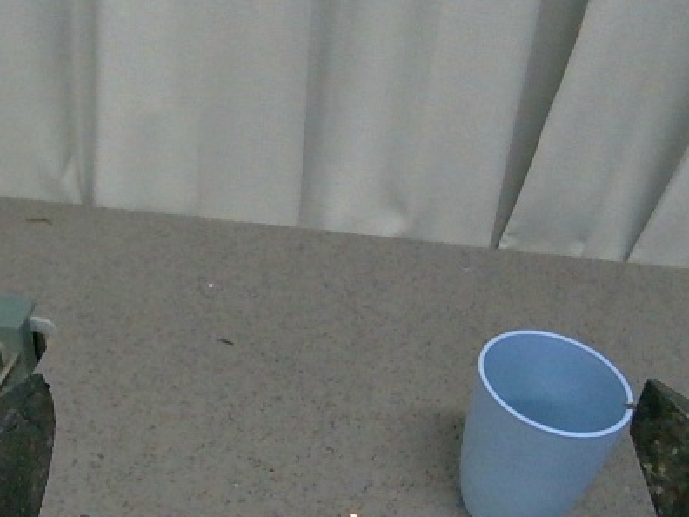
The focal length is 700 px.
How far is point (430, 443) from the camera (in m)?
0.457
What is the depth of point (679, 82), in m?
0.576
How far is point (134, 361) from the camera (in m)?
0.508
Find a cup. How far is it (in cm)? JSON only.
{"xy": [550, 409], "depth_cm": 40.4}
